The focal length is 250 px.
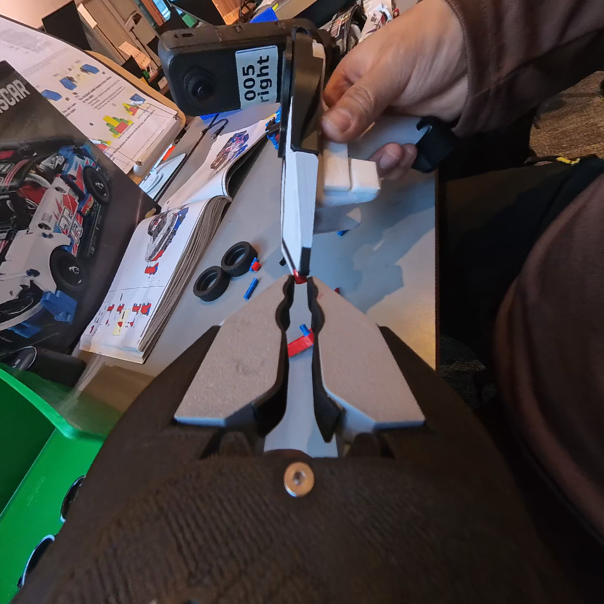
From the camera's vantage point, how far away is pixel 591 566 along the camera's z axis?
0.489 feet

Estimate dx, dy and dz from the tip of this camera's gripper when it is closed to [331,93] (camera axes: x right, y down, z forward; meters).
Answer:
(0.021, -0.132, 0.027)

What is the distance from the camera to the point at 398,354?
3.28 inches

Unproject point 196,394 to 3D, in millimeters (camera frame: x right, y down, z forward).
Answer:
(-29, 26, 70)

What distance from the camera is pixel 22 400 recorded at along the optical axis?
0.277 m

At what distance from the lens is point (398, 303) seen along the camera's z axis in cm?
18.1

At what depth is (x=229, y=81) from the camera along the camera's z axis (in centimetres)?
18.2

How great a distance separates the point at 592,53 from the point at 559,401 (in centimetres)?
21.5

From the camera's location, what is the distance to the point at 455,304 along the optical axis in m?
0.288

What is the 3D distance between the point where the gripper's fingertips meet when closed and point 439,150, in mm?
142

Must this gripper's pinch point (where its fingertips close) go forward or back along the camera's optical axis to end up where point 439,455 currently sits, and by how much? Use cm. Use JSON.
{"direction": "back", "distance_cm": 9.5}

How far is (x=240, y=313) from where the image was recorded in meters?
0.102

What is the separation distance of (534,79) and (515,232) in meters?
0.137

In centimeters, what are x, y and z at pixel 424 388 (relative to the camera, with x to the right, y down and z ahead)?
(3.5, 2.5, 7.2)

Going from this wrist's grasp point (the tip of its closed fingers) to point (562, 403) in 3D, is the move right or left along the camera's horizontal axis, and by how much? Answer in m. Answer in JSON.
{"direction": "right", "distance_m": 0.140}

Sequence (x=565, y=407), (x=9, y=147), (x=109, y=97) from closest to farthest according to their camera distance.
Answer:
(x=565, y=407)
(x=9, y=147)
(x=109, y=97)

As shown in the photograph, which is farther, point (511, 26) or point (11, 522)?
point (11, 522)

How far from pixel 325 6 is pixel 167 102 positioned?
0.502 metres

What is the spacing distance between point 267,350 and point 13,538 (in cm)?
36.7

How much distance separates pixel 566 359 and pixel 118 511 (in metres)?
0.196

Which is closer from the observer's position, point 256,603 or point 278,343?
point 256,603

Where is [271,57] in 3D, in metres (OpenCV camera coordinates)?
(-0.021, -0.172, 0.178)

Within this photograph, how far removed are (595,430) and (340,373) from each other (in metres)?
0.135

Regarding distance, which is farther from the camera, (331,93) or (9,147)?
(9,147)

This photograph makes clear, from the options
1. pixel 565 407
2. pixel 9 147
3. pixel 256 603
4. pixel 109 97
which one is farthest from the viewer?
pixel 109 97

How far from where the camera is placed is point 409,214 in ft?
0.714

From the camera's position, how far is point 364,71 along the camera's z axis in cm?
16.4
